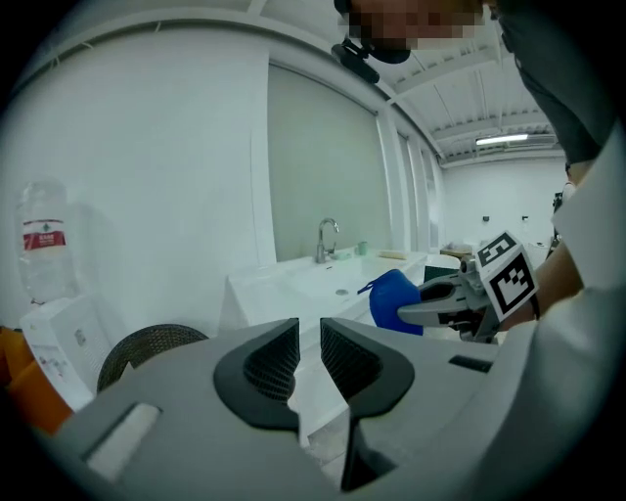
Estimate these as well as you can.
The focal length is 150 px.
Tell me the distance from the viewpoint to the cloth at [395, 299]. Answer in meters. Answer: Somewhere near 0.202 m.
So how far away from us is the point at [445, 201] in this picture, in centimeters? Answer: Roughly 315.4 cm from the viewpoint.
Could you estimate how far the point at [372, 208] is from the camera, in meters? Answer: About 1.511 m from the camera.
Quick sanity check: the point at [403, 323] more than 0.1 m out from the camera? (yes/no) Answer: Yes.
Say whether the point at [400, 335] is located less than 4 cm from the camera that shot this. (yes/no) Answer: No.
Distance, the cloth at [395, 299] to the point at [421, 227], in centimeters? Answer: Around 297.9 cm, point to point.
